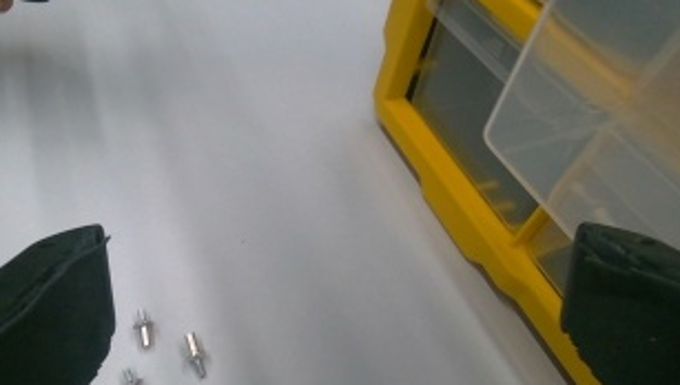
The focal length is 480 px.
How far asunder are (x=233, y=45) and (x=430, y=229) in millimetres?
207

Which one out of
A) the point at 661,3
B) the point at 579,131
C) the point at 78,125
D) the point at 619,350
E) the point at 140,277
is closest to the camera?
the point at 619,350

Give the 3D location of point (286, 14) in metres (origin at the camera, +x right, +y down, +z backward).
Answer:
(-0.046, -0.151, -0.410)

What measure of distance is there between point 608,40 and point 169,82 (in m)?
0.26

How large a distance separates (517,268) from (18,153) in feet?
0.91

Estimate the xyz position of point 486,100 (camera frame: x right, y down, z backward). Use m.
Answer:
(0.074, -0.047, -0.258)

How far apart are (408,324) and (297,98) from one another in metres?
0.18

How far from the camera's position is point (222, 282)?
23.2cm

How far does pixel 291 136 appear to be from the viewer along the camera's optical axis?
1.022 ft

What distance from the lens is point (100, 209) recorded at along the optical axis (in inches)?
9.68

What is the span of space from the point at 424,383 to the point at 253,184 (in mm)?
140

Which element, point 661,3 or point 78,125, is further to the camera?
point 78,125

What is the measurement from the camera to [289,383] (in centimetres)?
20.6

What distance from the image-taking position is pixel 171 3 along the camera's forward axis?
0.39m

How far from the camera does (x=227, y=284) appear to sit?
0.23 meters

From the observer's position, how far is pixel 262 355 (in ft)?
0.69

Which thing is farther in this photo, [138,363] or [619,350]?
[138,363]

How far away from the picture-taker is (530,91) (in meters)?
0.21

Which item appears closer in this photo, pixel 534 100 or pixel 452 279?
pixel 534 100

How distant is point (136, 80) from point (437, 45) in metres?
0.20

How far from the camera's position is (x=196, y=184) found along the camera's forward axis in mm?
269

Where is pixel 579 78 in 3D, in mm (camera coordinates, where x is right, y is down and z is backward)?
(92, -44, -197)

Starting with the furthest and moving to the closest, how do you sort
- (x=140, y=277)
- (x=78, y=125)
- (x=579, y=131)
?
(x=78, y=125) → (x=140, y=277) → (x=579, y=131)
